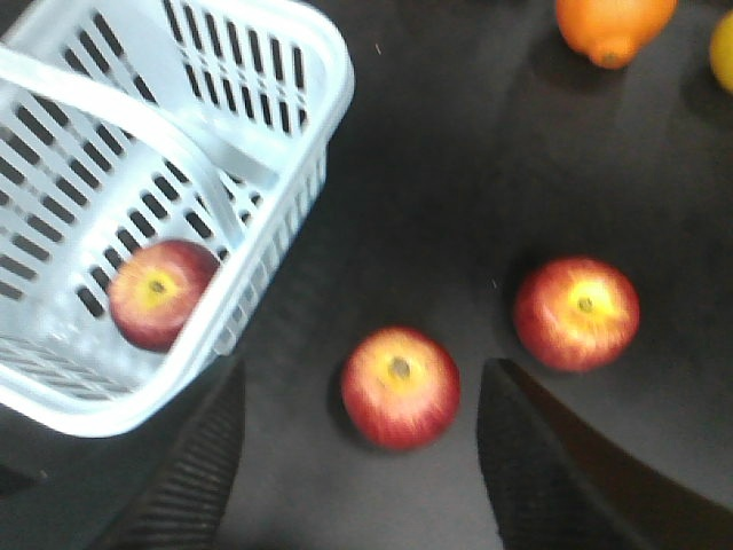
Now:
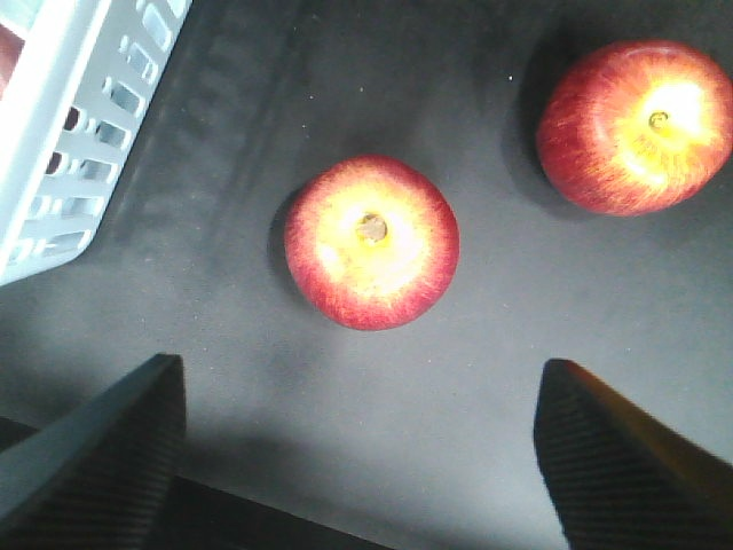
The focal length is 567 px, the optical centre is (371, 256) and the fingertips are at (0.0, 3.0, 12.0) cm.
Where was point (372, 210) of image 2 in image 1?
[400, 356]
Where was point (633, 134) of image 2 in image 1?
[567, 311]
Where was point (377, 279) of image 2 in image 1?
[403, 402]
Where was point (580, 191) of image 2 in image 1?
[543, 352]
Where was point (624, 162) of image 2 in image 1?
[564, 329]
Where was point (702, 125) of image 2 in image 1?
[613, 306]
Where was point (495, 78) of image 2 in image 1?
[484, 283]
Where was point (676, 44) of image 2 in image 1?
[589, 258]
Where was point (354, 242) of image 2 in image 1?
[388, 377]
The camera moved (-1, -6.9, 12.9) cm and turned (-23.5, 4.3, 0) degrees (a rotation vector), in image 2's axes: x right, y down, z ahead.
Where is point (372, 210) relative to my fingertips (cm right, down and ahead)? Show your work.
Match in image 1: (400, 356)
Lens distortion: small
With the camera's turn undone = (400, 356) rotated by (23.5, -4.3, 0) degrees = (357, 120)
Shift in y = 120 − 210 = -90 px
Pixels from centre = 120 − 256 = -136 px
Depth = (focal length × move down − pixels from centre × move ahead) ÷ shift = (567 × (-6.9) − (-136) × 12.9) ÷ (-90) = (-3912.3 − (-1754.4)) ÷ (-90) = -2157.9 ÷ (-90) = 24.0 cm
Right of the camera = (x − centre x) × depth ÷ focal length = (372 − 371) × 24.0 ÷ 567 = 0.0 cm
Down from the camera = (y − centre y) × depth ÷ focal length = (210 − 256) × 24.0 ÷ 567 = -1.9 cm
From the fingertips = (right, down, depth) − fingertips = (0.0, -1.9, 24.0) − (0.0, 3.0, 12.0) = (0.0, -4.9, 12.0) cm
Between the fingers? no
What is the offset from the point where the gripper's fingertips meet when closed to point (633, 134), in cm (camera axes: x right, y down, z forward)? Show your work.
Match in image 1: (567, 311)
Lens distortion: small
With the camera's turn undone = (567, 311) rotated by (23.5, -4.3, 0) degrees = (528, 74)
Shift in x = 528 − 633 = -105 px
Pixels from centre = 528 − 371 = 157 px
Depth = (focal length × move right − pixels from centre × move ahead) ÷ shift = (567 × (-1) − 157 × 12.9) ÷ (-105) = (-567 − 2025.3) ÷ (-105) = -2592.3 ÷ (-105) = 24.7 cm
Right of the camera ≈ 11.3 cm
Down from the camera ≈ -5.3 cm
From the fingertips = (right, down, depth) − fingertips = (11.3, -5.3, 24.7) − (0.0, 3.0, 12.0) = (11.3, -8.3, 12.7) cm
Between the fingers? no
